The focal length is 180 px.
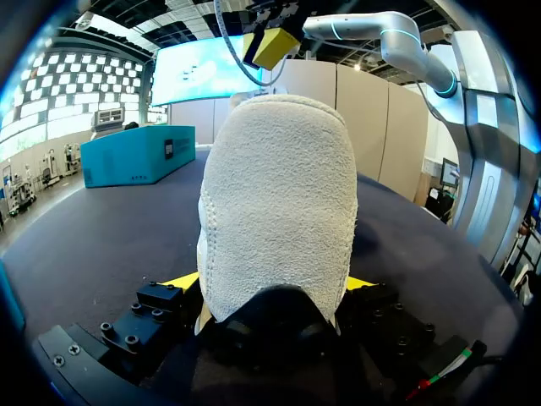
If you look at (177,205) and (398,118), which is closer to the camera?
(177,205)

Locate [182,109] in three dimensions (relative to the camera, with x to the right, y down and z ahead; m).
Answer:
(-1.215, -1.361, 2.011)

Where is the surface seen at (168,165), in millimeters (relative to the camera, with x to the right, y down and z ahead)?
(-283, -118, 437)

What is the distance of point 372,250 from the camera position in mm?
180

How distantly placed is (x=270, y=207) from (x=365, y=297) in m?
0.057

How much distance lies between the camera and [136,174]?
0.345m

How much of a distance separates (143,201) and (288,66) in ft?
7.479

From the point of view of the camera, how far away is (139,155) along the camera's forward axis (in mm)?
327

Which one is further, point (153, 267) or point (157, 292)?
point (153, 267)

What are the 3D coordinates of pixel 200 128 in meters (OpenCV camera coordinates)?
(-0.940, -1.083, 2.157)

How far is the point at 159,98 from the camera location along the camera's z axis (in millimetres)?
1195

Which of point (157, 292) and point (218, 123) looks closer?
point (157, 292)

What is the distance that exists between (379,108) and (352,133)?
23.25 inches

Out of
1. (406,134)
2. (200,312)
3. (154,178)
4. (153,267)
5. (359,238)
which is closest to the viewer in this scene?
(200,312)

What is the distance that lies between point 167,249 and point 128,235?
7.2 centimetres

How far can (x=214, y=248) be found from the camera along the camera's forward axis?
60 millimetres

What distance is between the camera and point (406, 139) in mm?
1937

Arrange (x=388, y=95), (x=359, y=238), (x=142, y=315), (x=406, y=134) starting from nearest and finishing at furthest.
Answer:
(x=142, y=315) < (x=359, y=238) < (x=388, y=95) < (x=406, y=134)

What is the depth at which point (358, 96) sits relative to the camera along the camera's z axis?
1.779 meters

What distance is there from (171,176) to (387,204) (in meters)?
0.535

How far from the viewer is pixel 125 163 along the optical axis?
32.8cm

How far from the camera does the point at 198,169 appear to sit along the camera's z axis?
500mm

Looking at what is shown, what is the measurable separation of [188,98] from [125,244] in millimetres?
1586
